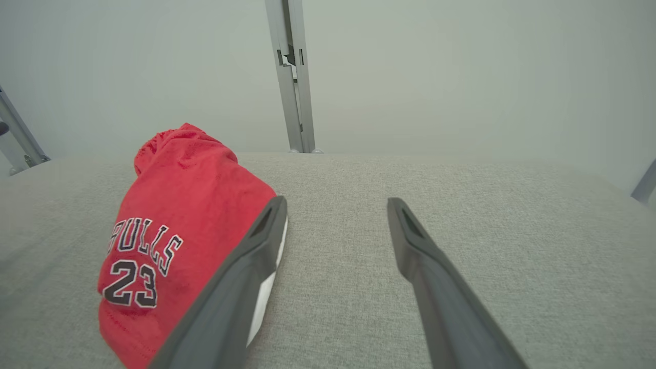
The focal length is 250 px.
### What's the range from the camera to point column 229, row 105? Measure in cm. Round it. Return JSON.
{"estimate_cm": 70}

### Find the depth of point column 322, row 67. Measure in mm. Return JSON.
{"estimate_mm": 617}

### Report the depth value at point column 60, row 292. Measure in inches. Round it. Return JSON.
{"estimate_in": 8}

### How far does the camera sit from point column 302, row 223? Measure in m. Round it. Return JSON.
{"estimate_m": 0.26}

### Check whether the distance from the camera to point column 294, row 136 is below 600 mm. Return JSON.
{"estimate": false}

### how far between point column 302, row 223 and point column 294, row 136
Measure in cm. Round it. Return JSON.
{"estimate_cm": 51}

